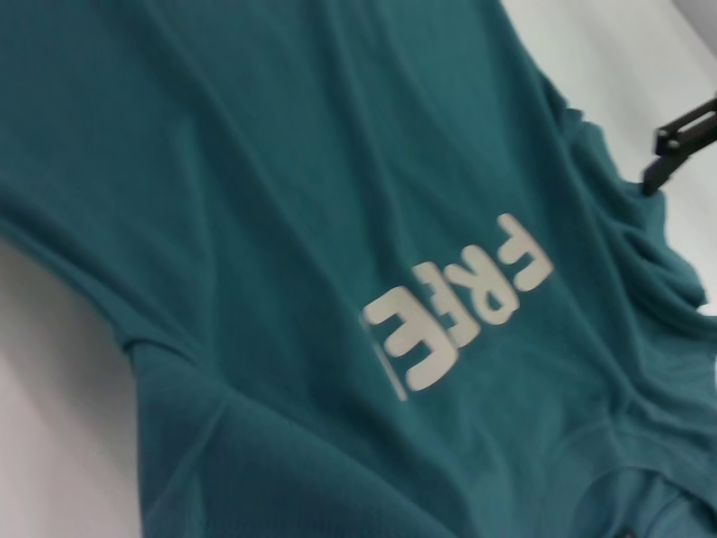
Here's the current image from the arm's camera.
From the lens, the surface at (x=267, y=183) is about 0.364 m away.
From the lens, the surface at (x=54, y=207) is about 0.302 m away.
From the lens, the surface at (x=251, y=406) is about 0.292 m away.
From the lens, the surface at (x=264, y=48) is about 0.412 m away.
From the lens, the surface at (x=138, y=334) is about 0.289 m away.
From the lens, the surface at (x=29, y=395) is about 0.266 m away.
